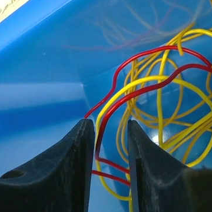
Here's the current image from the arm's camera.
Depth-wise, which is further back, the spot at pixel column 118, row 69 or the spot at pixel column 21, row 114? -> The spot at pixel column 118, row 69 is further away.
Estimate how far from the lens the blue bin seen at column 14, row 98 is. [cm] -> About 16.0 cm from the camera.
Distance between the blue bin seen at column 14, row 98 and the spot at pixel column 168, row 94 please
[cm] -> Around 10.4 cm, point to point.
